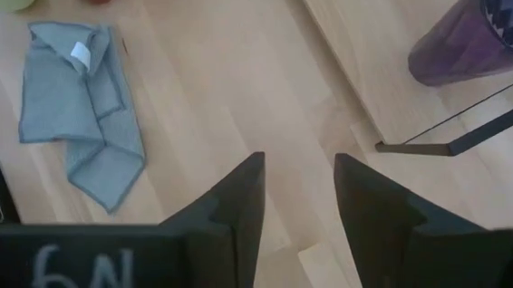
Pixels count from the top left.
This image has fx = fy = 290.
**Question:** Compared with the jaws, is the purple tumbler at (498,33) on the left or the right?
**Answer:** Right, I think.

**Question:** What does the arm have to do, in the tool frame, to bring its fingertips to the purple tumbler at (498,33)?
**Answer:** Move 15.7 centimeters to the right, 4.4 centimeters up and 13.0 centimeters forward.

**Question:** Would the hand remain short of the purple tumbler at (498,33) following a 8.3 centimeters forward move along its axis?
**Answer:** Yes.

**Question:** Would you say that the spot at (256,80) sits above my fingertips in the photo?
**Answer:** Yes.

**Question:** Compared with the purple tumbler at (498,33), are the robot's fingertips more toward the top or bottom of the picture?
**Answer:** The robot's fingertips are closer to the bottom edge than the purple tumbler at (498,33).

